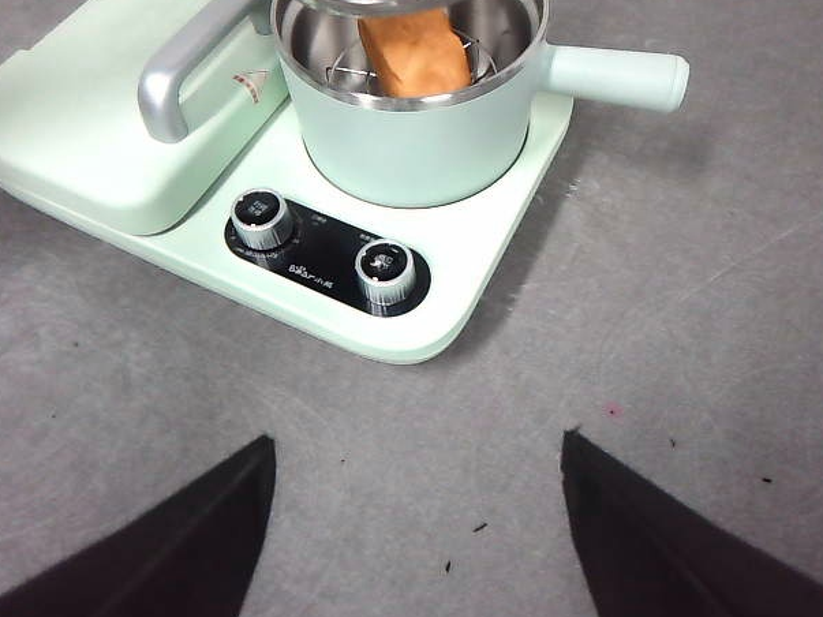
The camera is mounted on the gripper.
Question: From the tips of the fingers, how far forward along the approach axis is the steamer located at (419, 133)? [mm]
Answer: approx. 238 millimetres

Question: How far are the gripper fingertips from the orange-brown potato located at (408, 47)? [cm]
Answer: approx. 28.2 centimetres

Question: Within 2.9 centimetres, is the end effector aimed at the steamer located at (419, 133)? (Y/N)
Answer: N

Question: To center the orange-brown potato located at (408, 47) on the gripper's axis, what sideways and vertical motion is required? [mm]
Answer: 5 millimetres left and 83 millimetres up

